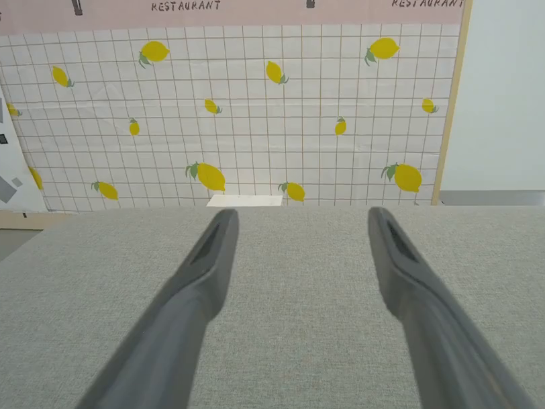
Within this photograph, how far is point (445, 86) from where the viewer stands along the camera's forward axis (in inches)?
32.86

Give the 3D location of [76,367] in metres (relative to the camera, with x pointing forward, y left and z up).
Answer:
(0.257, 0.151, -0.125)

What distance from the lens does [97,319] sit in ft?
0.982

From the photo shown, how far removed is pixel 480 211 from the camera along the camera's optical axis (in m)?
0.452

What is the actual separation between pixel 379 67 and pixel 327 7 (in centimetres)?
19.8

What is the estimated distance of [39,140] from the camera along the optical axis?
3.353 feet

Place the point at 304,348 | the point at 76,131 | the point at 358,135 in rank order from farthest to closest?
the point at 76,131 → the point at 358,135 → the point at 304,348

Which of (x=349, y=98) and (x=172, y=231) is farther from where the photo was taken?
(x=349, y=98)

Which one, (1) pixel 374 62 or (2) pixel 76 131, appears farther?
(2) pixel 76 131

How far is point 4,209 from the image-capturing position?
1172mm

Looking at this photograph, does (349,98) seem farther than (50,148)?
No

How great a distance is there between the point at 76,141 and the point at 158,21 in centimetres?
45.1

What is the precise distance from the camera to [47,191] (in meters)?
1.113

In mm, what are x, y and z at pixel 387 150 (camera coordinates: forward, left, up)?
(927, -331, 156)

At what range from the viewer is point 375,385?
22.4 cm

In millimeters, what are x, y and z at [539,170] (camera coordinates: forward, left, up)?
(1091, -944, 119)

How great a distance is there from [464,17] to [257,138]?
61.1cm

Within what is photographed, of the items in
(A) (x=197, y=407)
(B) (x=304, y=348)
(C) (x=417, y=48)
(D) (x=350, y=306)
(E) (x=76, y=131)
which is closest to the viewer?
(A) (x=197, y=407)

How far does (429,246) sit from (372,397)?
19.9 cm

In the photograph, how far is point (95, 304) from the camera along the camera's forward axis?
0.317 m

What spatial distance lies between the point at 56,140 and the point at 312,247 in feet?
3.237

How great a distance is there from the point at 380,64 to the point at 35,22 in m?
0.913

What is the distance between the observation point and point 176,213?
1.618 feet
